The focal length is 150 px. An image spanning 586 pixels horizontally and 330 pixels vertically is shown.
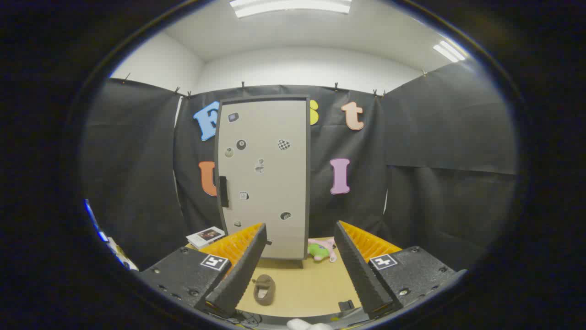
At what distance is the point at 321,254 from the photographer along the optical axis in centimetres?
74.2

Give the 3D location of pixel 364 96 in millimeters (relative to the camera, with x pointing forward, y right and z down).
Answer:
(1107, 623, -754)

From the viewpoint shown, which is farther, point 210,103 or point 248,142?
point 210,103

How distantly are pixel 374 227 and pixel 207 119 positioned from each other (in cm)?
188.6

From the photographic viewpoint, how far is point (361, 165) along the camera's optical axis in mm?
1162

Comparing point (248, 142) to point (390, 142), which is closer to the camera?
point (248, 142)

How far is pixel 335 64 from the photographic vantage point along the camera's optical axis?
3.642 feet

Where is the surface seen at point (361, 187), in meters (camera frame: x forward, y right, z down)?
(1.171, 0.554, 0.202)

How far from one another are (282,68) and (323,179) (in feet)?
4.16

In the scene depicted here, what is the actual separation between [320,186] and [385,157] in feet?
2.16

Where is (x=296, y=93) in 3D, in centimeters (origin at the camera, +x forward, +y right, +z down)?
(111.1, -0.3, -72.2)

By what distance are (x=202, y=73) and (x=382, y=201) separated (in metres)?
2.54

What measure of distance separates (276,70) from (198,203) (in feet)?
5.15

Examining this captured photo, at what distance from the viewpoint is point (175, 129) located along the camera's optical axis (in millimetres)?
918

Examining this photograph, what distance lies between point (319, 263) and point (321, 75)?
1.71 meters

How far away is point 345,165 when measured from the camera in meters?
1.16

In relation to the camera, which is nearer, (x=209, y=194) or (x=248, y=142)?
(x=248, y=142)

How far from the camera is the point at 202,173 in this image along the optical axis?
1026 mm

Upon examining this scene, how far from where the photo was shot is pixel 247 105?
534 millimetres

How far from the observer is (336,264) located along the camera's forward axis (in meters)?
0.66

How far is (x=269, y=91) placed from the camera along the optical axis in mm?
1082
